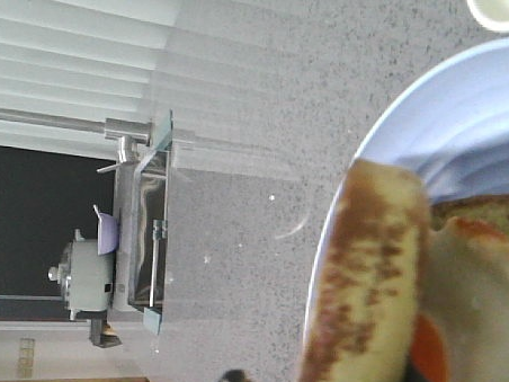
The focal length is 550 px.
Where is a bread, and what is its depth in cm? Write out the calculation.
Location: (365, 301)
Opposite edges: (303, 348), (405, 367)
Apparent size = √((405 - 303)² + (367 - 348)²) = 104 px
True size ≈ 1.9 cm
Distance = focal length · true size / apparent size = 550 · 1.9 / 104 = 10.0 cm
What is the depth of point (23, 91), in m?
1.281
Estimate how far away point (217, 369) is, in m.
0.553
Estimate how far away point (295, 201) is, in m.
0.396
